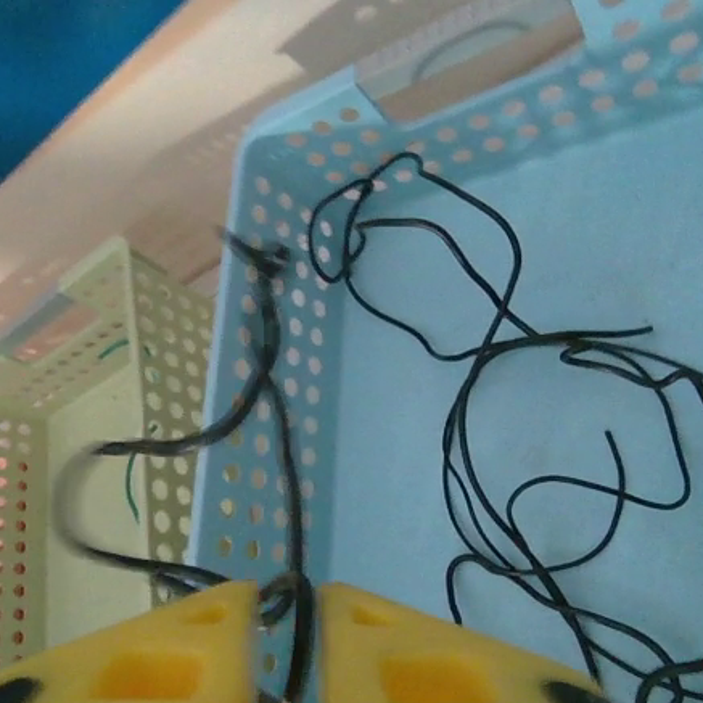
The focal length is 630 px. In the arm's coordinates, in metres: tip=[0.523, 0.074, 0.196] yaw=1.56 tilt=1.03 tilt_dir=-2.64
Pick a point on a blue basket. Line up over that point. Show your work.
Blue basket: at (253, 338)
Where the gripper would land: (598, 627)
Offset right in the picture ~ -0.106 m
Offset up in the picture ~ 0.118 m
Picture right, in the arm's axes = (cos(yaw), sin(yaw)) = (cos(1.56), sin(1.56)) = (0.011, 1.000)
Picture up, in the arm's axes = (-sin(yaw), cos(yaw)) = (-1.000, 0.011)
Move = offset right * picture right + offset up * picture up = -0.106 * (0.011, 1.000) + 0.118 * (-1.000, 0.011) = (-0.119, -0.105) m
Target = tip + move = (0.523, 0.074) + (-0.119, -0.105) = (0.404, -0.031) m
Length of the move = sqrt((-0.119)**2 + (-0.105)**2) = 0.159 m
Lined up before moving (within 0.02 m)? 0.159 >= 0.02, so no
